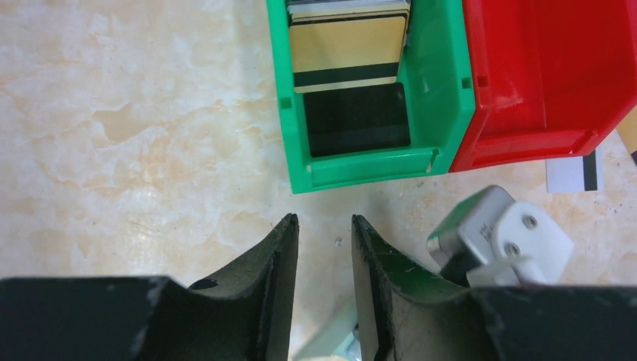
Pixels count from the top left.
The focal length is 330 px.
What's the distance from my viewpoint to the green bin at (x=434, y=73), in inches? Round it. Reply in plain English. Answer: The depth is 9 inches.
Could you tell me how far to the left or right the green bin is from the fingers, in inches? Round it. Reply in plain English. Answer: Looks like 3 inches to the right.
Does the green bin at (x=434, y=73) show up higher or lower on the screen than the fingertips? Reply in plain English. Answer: The green bin at (x=434, y=73) is higher in the photo.
